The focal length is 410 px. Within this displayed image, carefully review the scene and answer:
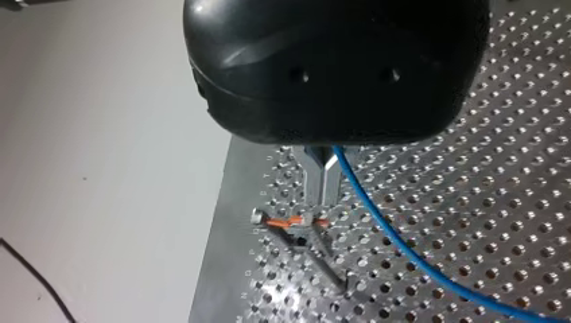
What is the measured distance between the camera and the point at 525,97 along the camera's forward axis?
1.232ft

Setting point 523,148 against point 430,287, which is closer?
point 430,287

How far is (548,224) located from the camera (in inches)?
12.82

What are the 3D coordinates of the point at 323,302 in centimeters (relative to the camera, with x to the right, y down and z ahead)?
(2.9, 11.1, 34.5)

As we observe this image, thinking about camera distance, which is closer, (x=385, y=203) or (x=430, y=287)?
(x=430, y=287)

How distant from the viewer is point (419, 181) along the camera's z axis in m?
0.365

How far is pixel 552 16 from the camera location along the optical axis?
0.407 m

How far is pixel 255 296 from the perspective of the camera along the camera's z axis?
0.364 meters

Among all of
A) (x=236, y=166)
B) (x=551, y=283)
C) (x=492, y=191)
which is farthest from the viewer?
(x=236, y=166)

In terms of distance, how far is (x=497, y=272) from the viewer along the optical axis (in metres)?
0.320

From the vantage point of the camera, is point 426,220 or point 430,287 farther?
point 426,220

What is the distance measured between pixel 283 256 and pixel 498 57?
0.284 metres

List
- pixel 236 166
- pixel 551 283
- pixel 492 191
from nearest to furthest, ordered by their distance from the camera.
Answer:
pixel 551 283 < pixel 492 191 < pixel 236 166

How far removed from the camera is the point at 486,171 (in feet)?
1.162

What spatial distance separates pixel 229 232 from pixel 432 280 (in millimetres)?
188

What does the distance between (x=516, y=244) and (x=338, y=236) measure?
14.2cm

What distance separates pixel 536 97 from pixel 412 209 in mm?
155

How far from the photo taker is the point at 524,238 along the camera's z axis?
325mm

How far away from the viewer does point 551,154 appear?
1.139 feet

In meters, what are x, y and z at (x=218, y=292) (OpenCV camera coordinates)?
(-0.064, 0.112, 0.375)

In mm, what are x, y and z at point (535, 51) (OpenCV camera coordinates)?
(237, -114, 395)

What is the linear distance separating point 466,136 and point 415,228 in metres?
0.099

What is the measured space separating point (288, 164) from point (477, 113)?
0.183 metres
